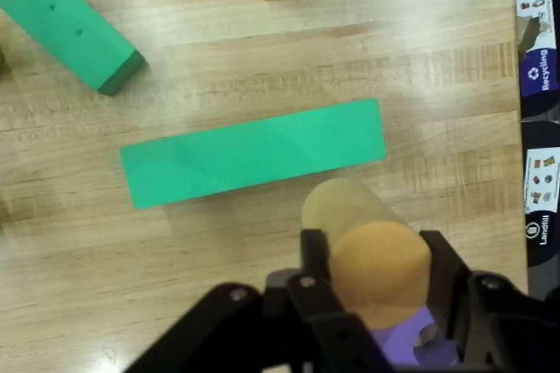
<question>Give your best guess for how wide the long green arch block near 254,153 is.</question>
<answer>1.4 inches.</answer>
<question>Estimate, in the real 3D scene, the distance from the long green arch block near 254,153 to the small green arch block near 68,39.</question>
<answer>5.3 inches.</answer>
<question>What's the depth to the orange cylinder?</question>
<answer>5.7 inches.</answer>
